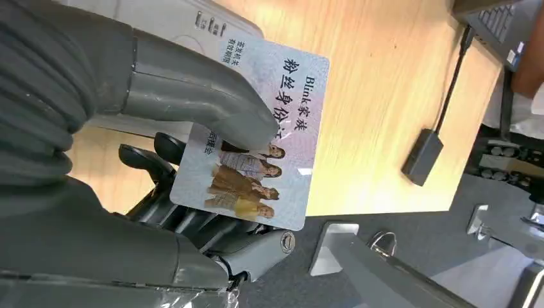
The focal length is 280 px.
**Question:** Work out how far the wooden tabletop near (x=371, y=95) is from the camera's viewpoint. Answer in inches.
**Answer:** 12.2 in from the camera.

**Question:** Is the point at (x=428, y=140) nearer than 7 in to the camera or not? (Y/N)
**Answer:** N

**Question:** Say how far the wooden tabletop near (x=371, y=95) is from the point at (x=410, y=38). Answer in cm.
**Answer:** It's about 8.9 cm.

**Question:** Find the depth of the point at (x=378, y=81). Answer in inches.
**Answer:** Roughly 12.2 in.

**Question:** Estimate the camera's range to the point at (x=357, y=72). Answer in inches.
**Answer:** Approximately 11.2 in.

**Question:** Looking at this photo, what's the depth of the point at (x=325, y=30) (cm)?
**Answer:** Estimated at 24.3 cm.

